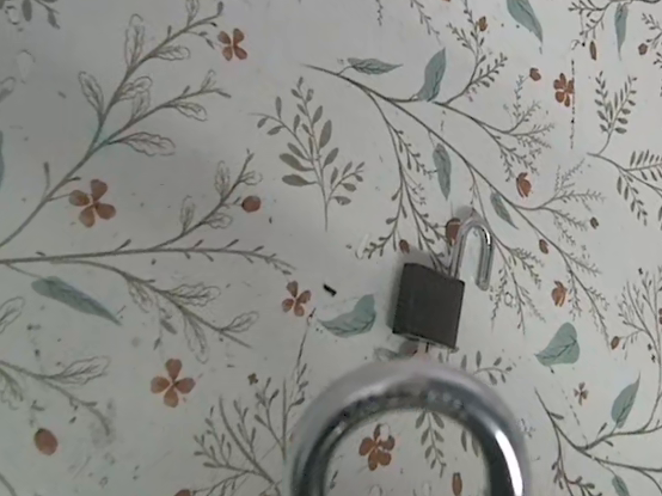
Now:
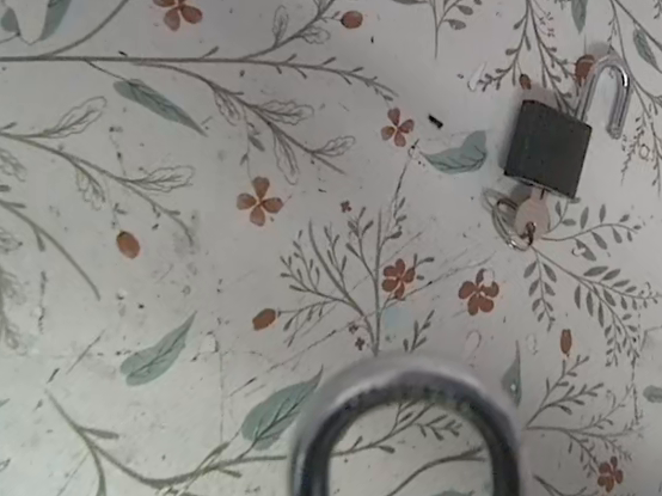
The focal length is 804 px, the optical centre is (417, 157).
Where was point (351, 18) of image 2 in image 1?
[251, 202]
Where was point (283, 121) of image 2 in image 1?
[193, 303]
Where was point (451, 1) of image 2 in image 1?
[336, 180]
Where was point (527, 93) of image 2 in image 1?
[407, 257]
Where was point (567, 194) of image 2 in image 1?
[447, 344]
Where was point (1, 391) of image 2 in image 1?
out of view
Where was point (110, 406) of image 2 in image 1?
out of view
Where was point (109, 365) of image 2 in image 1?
out of view
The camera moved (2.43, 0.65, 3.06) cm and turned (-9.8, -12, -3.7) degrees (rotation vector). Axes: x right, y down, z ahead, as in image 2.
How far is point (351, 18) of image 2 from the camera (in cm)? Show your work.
Same point in image 1: (251, 202)
Lens distortion: small, but non-square pixels can throw off triangulation
Depth by eye: about 27.1 cm
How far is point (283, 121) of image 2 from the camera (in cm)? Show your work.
Same point in image 1: (193, 303)
Lens distortion: small, but non-square pixels can throw off triangulation
Depth by eye: about 26.2 cm
